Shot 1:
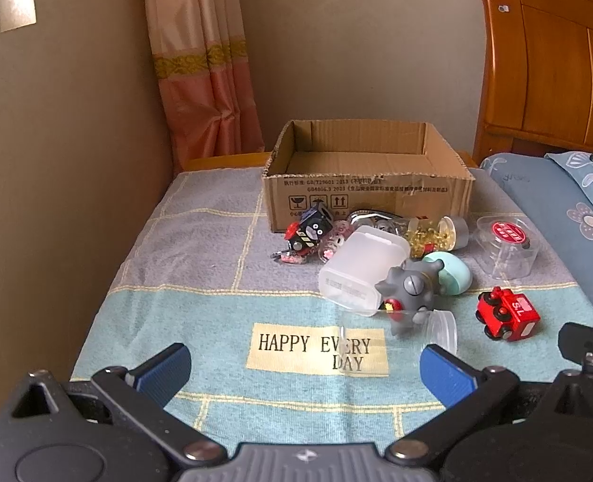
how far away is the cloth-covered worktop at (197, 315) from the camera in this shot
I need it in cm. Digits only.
33.5
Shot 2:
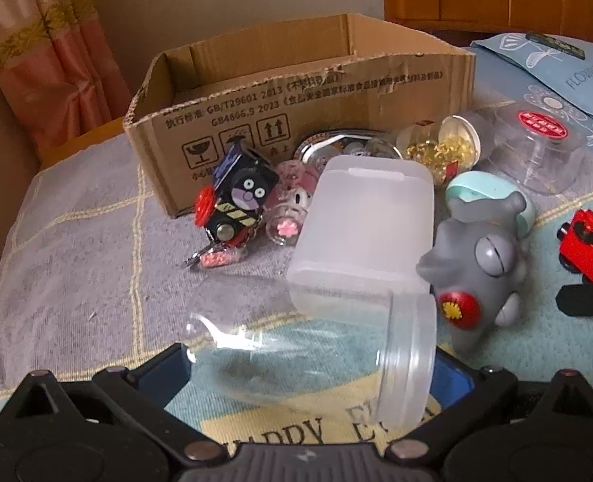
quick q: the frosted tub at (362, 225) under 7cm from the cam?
no
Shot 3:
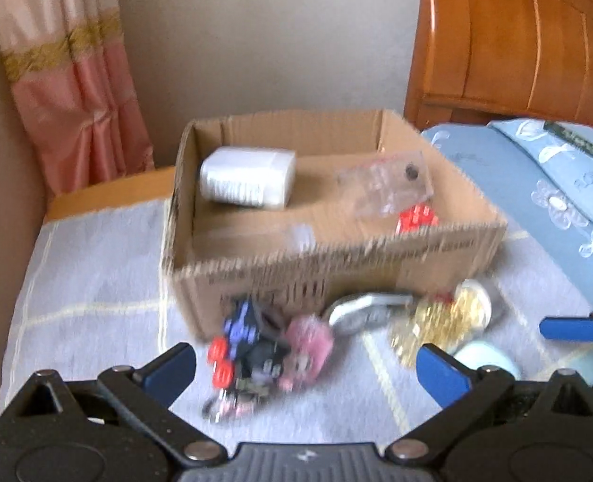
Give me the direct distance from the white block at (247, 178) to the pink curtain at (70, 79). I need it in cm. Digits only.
43.8
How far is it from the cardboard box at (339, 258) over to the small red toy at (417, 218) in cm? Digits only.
8.7
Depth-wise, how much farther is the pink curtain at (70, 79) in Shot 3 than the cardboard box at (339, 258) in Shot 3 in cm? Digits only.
24.8
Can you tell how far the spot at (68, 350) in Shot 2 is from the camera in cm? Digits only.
17.0
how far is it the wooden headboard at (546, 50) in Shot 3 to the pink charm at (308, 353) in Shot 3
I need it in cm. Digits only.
107.3
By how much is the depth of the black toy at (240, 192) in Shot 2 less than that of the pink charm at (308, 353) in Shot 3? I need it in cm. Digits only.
3.7
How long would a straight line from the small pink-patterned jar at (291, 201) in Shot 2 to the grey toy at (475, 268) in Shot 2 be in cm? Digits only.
11.1
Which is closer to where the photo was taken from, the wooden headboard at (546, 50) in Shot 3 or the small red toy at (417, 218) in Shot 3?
small red toy
